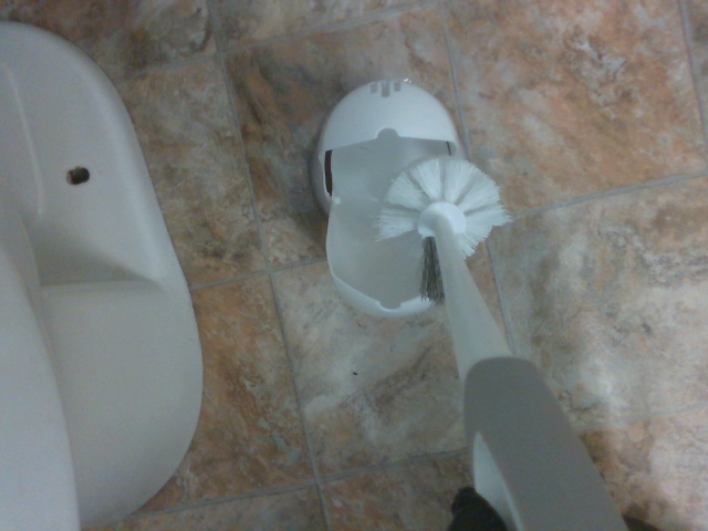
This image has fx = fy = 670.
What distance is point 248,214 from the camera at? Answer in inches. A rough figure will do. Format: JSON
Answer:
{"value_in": 24}
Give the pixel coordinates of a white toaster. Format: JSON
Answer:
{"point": null}
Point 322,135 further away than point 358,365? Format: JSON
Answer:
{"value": false}
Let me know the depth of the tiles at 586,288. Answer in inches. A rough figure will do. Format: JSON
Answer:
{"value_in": 23}
